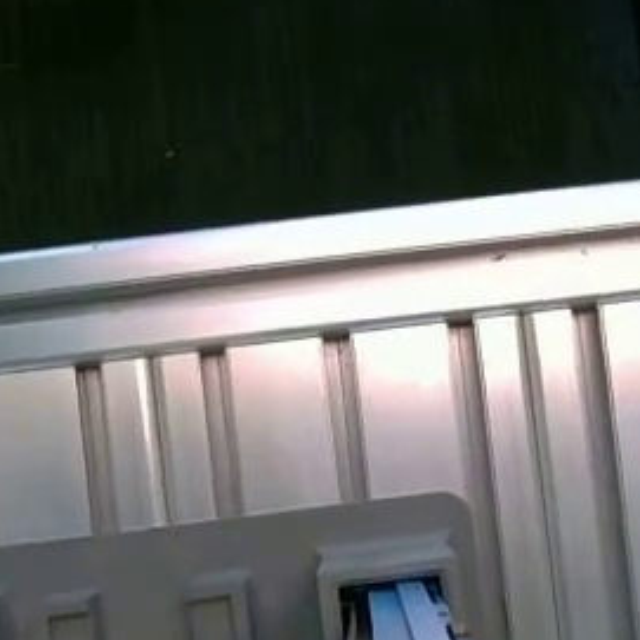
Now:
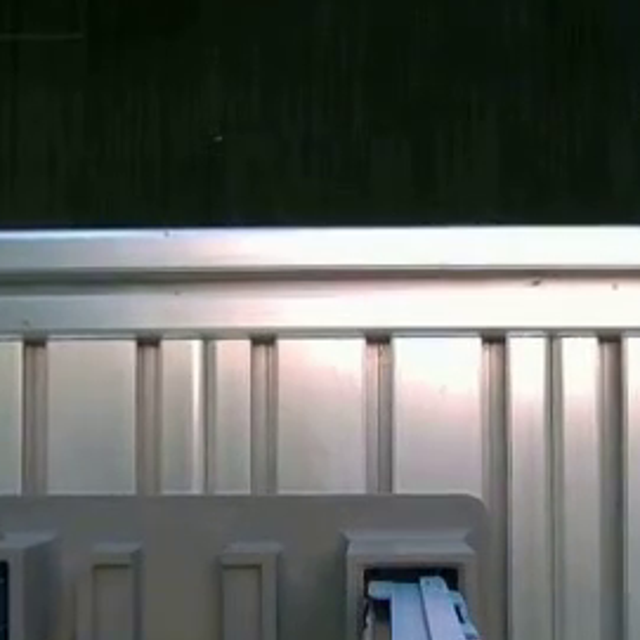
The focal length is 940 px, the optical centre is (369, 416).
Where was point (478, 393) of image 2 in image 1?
[449, 382]
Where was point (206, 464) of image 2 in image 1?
[165, 493]
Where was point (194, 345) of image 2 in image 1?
[138, 365]
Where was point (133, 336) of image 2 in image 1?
[70, 362]
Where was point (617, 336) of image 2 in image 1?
[592, 305]
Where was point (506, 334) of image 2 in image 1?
[473, 315]
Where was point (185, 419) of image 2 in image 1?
[137, 446]
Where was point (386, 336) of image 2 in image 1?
[344, 332]
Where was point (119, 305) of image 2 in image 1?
[52, 331]
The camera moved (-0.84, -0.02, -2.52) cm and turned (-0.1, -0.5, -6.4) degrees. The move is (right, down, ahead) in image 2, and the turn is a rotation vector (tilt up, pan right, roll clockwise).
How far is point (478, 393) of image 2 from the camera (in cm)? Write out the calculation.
Match in image 1: (449, 382)
Lens distortion: small
With the camera's turn undone = (449, 382) rotated by (0.1, 0.5, 6.4) degrees = (461, 390)
Parallax in x = 461 - 478 = -17 px
Pixels from centre = 461 - 369 = 92 px
Depth = (focal length * move right - pixels from centre * move ahead) / parallax = (940 * (-0.84) - 92 * (-2.52)) / (-17) = (-789.6 - (-231.84)) / (-17) = -557.76 / (-17) = 32.8 cm
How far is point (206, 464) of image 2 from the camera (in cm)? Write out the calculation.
Match in image 1: (165, 493)
Lens distortion: small
With the camera's turn undone = (165, 493) rotated by (0.1, 0.5, 6.4) degrees = (166, 468)
Parallax in x = 166 - 206 = -40 px
Pixels from centre = 166 - 369 = -203 px
Depth = (focal length * move right - pixels from centre * move ahead) / parallax = (940 * (-0.84) - (-203) * (-2.52)) / (-40) = (-789.6 - 511.56) / (-40) = -1301.16 / (-40) = 32.5 cm
